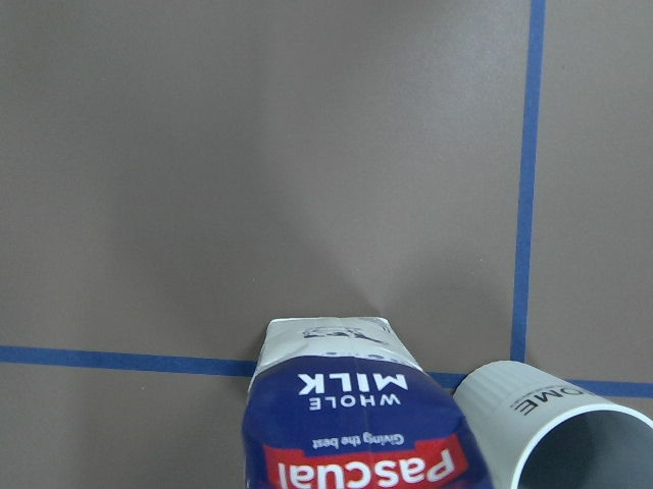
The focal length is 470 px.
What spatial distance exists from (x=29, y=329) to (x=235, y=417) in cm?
13.6

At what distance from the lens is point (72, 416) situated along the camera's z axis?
28.9 centimetres

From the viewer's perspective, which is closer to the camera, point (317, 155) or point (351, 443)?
point (351, 443)

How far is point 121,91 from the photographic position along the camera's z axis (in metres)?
0.29

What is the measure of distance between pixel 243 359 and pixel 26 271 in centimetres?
14.1

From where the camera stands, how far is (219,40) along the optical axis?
0.969 feet

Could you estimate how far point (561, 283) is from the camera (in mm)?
317

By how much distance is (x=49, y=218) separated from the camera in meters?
0.29

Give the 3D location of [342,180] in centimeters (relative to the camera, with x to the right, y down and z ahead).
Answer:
(1.0, -4.3, 30.3)

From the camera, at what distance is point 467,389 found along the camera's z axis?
294 millimetres

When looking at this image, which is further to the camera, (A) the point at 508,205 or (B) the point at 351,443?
(A) the point at 508,205

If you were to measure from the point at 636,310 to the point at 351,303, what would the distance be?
0.641ft

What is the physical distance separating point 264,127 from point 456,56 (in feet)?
0.44

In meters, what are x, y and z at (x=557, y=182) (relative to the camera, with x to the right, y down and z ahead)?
(0.154, -0.043, 0.316)

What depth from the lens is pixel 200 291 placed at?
0.29m

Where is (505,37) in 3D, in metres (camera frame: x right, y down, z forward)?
(0.118, -0.139, 0.312)

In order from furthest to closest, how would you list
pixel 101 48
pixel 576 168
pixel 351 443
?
pixel 576 168 > pixel 101 48 > pixel 351 443

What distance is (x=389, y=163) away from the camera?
0.31 m

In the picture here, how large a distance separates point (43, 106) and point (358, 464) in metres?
0.28

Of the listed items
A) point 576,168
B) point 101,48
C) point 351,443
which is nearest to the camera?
point 351,443

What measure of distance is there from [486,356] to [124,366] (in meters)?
0.23

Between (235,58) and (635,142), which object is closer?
(235,58)

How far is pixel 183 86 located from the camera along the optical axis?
0.29 metres
